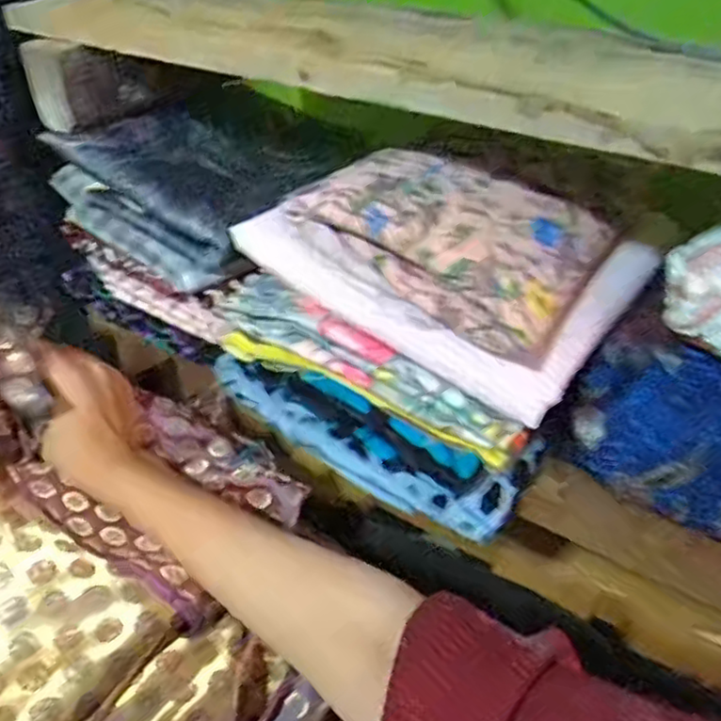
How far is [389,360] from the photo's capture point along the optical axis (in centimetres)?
37.9

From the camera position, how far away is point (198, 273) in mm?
445

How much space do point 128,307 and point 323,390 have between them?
20.1 cm

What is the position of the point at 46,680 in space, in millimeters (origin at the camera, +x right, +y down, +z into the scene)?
(-169, 172, 373)

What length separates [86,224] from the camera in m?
0.501

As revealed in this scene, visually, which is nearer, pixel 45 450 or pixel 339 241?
pixel 339 241

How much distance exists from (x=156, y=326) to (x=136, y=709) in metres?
0.252

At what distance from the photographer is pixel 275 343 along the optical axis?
41.4cm

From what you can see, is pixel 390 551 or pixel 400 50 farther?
pixel 390 551

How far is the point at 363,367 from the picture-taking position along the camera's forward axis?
387 millimetres

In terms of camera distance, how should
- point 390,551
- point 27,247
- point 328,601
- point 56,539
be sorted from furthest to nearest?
point 390,551
point 27,247
point 56,539
point 328,601

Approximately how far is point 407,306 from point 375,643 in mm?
172

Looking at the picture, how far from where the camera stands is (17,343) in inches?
16.52

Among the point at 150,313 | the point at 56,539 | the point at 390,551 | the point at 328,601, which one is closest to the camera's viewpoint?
the point at 328,601

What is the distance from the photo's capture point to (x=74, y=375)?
1.462 ft

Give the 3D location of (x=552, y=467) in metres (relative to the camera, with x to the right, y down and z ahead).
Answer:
(0.117, 0.065, 0.422)

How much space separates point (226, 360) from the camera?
0.443m

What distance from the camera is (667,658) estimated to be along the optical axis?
0.590 m

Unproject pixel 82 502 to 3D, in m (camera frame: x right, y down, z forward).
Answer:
(-0.186, 0.095, 0.464)

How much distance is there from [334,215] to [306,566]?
7.61 inches

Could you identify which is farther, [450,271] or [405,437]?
[405,437]

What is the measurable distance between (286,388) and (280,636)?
0.140m

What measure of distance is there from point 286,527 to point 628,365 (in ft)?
0.857
